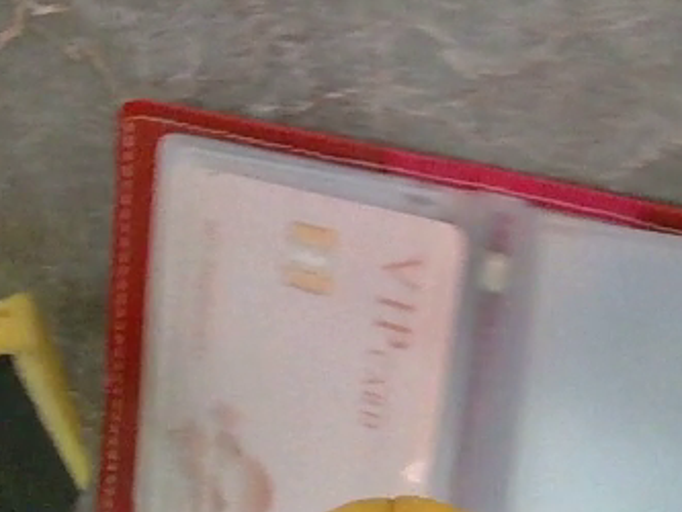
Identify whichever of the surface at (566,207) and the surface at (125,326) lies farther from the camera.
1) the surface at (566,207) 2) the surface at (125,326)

2

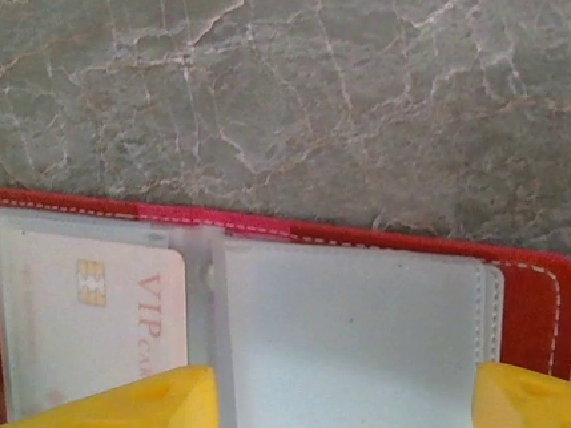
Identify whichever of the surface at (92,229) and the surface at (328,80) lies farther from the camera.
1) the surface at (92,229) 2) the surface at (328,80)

1

